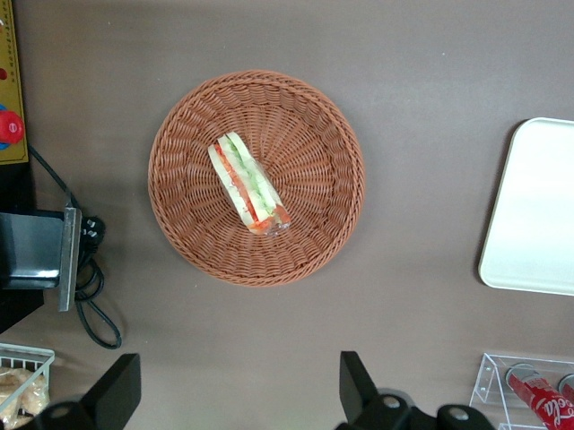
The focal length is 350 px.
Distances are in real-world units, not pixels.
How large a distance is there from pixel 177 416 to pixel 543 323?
662mm

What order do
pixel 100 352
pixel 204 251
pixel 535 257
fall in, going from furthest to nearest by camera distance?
pixel 100 352, pixel 535 257, pixel 204 251

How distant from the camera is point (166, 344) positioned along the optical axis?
1.944 ft

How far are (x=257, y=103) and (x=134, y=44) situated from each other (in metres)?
0.191

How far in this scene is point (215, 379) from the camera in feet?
1.998

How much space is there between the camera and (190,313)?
57.9 cm

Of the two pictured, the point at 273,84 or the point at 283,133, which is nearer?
the point at 273,84

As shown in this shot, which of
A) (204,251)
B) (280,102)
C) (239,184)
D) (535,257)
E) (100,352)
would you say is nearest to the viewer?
(239,184)

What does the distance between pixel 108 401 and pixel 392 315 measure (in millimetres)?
533

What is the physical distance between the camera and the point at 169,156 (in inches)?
18.95

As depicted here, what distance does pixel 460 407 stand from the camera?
0.100 meters

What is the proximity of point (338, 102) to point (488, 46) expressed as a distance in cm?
22.2

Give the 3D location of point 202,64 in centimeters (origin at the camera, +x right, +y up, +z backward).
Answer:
(-12.3, 21.8, -48.9)

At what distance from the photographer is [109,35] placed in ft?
1.574

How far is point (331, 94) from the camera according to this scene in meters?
0.499

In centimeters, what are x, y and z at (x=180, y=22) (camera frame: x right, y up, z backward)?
(-15.0, 27.1, -47.7)

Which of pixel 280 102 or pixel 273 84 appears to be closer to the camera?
pixel 273 84

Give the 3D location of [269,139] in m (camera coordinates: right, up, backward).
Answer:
(-0.028, 0.115, -0.497)

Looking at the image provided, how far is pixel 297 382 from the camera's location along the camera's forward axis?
61.1 cm

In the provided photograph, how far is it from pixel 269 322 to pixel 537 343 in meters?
0.462

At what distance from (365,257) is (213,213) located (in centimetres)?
24.9

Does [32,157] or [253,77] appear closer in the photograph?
[253,77]

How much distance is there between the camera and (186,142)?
1.623ft
